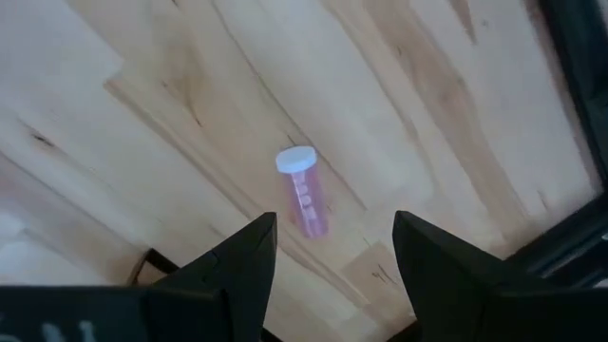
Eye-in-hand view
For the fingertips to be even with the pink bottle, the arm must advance 0.11 m.
